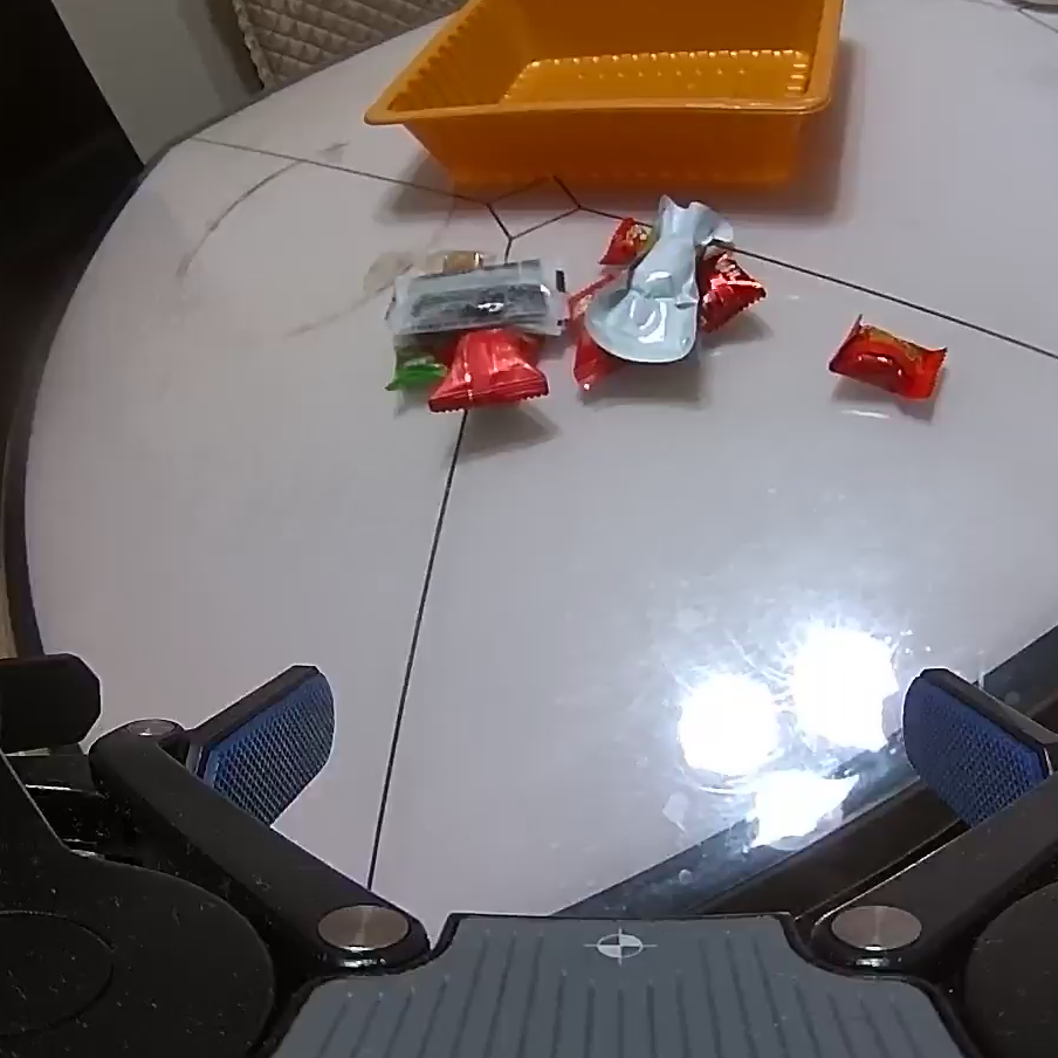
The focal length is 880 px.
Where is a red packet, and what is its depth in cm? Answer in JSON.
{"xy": [870, 356], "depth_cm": 36.3}
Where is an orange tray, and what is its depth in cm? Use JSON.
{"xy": [663, 75], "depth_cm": 57.3}
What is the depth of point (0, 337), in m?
1.974
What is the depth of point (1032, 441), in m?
0.344
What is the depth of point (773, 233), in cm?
45.0
